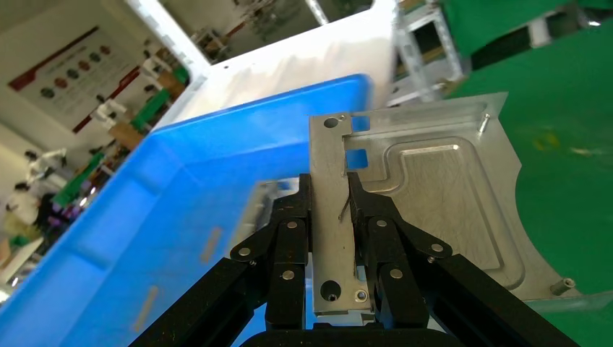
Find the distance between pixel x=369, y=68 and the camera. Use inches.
About 19.1 in.

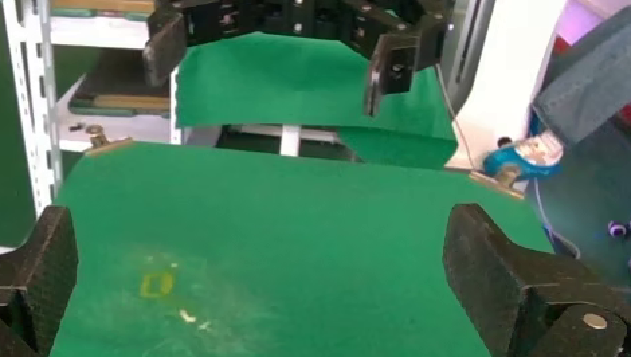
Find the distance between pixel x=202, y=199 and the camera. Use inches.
About 28.3 in.

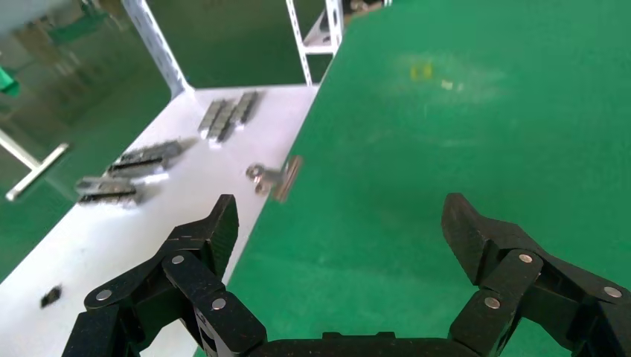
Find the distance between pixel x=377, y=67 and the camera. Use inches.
About 21.7 in.

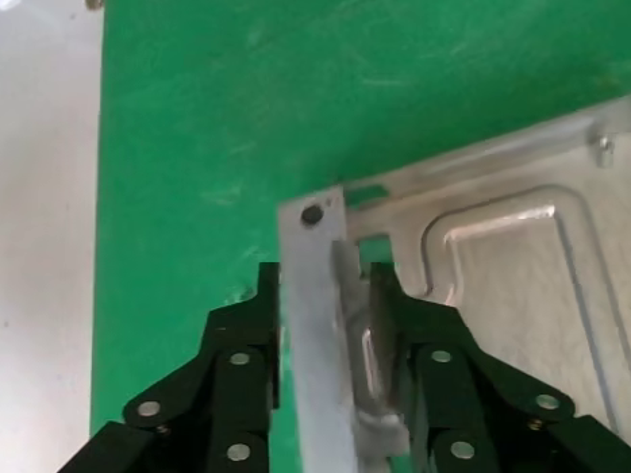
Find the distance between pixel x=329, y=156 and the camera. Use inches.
About 8.8 in.

